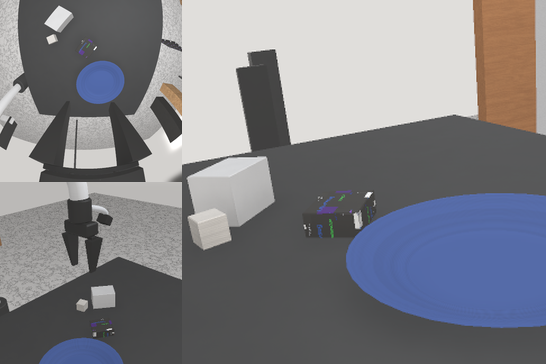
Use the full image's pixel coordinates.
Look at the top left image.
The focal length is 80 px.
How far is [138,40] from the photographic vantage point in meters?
0.288

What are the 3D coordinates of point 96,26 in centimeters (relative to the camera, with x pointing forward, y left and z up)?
(25.5, -2.7, 24.6)

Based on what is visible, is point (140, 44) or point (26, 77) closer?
point (140, 44)

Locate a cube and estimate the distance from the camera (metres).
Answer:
(52,39), 0.240 metres

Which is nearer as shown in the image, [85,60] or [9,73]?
[85,60]

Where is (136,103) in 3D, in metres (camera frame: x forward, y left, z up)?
(0.515, -0.314, -0.089)

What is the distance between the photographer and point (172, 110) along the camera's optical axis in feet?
4.364

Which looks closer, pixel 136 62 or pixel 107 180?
pixel 107 180

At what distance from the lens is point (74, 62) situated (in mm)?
332

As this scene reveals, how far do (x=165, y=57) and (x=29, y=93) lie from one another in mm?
3017

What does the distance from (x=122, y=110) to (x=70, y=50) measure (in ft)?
1.590

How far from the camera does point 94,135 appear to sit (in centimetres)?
254.6

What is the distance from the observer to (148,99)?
1.784m

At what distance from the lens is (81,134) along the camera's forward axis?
95.86 inches

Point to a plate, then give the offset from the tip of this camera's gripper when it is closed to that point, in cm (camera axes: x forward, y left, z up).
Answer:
[100, 82], offset (26.7, -4.5, 6.3)

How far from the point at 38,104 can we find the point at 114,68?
0.485 m

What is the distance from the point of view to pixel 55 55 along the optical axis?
305 mm

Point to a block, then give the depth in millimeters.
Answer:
[59,19], 181 millimeters

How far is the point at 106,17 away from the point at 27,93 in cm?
185.3

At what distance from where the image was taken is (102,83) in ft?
1.307
